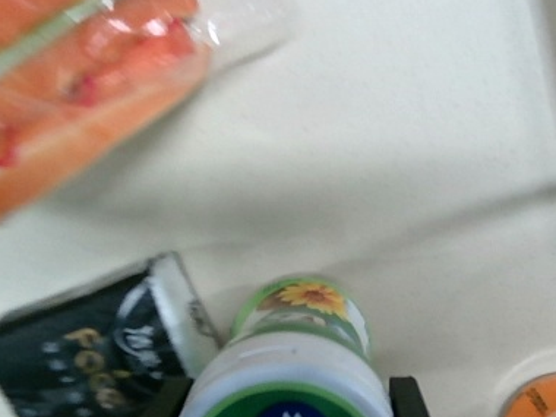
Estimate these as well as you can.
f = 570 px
Pixel <53, 274> lies at roughly 235mm from the camera.
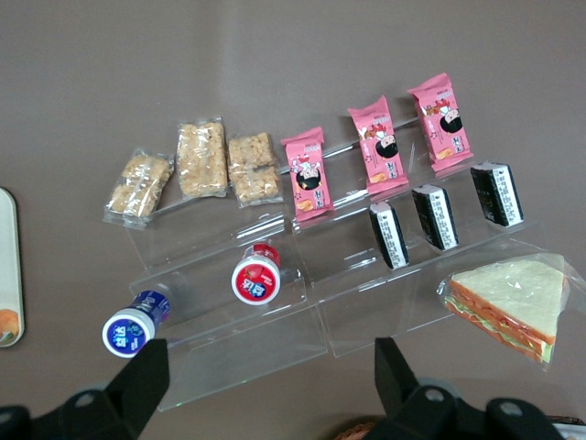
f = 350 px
Pixel <121, 245> lies at roughly 564mm from the camera.
